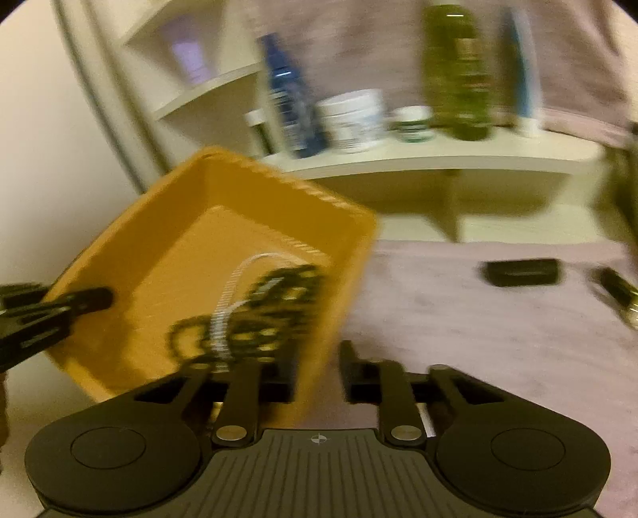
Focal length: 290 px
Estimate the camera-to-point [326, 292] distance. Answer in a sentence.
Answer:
From the lens, point [326, 292] is about 26.2 centimetres away.
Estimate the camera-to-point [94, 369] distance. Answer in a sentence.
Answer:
From the lens, point [94, 369] is about 18.6 centimetres away.
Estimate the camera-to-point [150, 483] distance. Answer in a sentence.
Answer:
From the lens, point [150, 483] is about 3.6 centimetres away.
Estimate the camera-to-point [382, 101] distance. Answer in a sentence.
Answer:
From the lens, point [382, 101] is about 28.0 centimetres away.
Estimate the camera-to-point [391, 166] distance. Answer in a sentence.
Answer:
From the lens, point [391, 166] is about 25.8 centimetres away.
